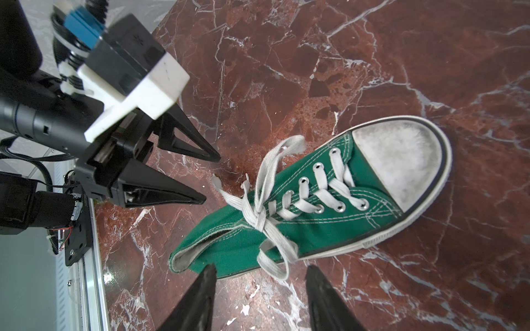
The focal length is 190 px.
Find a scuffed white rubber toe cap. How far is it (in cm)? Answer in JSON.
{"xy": [403, 145], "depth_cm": 14.1}
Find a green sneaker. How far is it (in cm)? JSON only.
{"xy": [341, 200], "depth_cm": 15.3}
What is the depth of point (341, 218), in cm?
15.5
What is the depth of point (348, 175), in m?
0.153
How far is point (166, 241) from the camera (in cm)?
27.5
